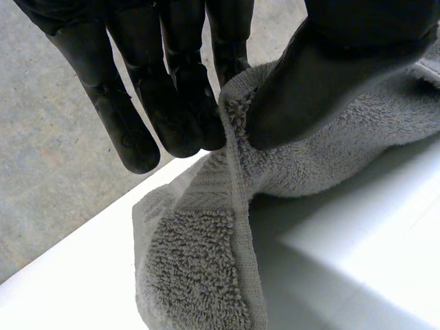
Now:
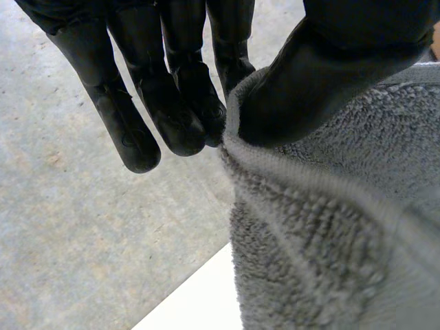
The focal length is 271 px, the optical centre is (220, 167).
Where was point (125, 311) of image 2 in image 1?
[82, 202]
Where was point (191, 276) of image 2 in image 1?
[154, 173]
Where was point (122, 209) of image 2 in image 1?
[73, 93]
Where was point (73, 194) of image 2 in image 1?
[11, 68]
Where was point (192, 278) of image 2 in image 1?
[155, 175]
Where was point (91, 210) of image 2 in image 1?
[35, 90]
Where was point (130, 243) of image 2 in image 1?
[86, 133]
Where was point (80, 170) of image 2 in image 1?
[16, 39]
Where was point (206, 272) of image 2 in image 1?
[169, 168]
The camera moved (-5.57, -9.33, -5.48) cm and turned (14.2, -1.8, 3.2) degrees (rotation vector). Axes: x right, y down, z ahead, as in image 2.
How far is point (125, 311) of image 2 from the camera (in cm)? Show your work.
Match in image 1: (82, 202)
Lens distortion: small
Without the rotation = (82, 202) rotated by (-14.2, 1.8, -3.2) degrees = (88, 281)
Disparity in x = 88 - 125 = -37 px
Pixels from centre = 88 - 220 = -132 px
Depth = (focal length * move right - pixels from centre * move ahead) / disparity = (271 * (-5.57) - (-132) * (-5.48)) / (-37) = (-1509.47 - 723.36) / (-37) = -2232.83 / (-37) = 60.3 cm
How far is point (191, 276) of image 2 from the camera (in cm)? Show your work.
Match in image 1: (154, 173)
Lens distortion: small
Without the rotation = (154, 173) rotated by (-14.2, 1.8, -3.2) degrees = (163, 245)
Disparity in y = 245 - 276 = -31 px
Pixels from centre = 245 - 167 = 78 px
Depth = (focal length * move down - pixels from centre * move ahead) / disparity = (271 * (-9.33) - 78 * (-5.48)) / (-31) = (-2528.43 - (-427.44)) / (-31) = -2100.99 / (-31) = 67.8 cm
